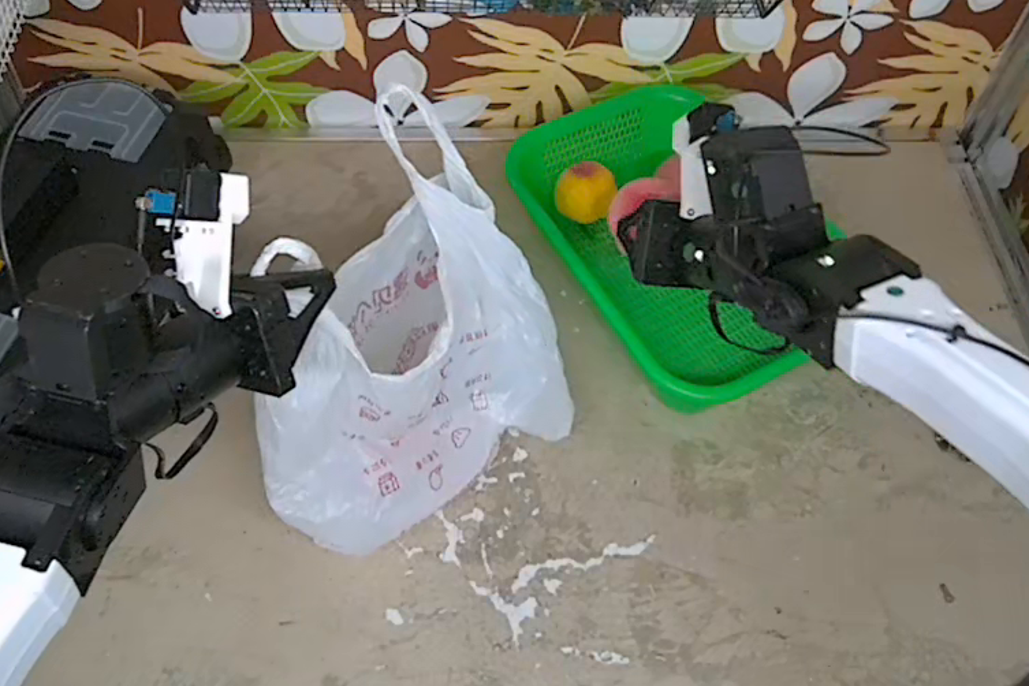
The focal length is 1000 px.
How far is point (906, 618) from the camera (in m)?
0.873
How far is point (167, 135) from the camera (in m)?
0.992
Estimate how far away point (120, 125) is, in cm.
98.5
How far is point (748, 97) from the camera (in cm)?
123.4
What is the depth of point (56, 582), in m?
0.490
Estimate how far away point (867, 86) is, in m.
1.219
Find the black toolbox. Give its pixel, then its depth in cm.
(93, 156), 96.9 cm
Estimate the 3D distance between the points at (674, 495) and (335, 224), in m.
0.476
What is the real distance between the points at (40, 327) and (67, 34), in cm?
74.1
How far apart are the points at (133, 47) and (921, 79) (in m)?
0.941
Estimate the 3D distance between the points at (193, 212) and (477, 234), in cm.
31.3
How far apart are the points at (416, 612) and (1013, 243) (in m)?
0.834
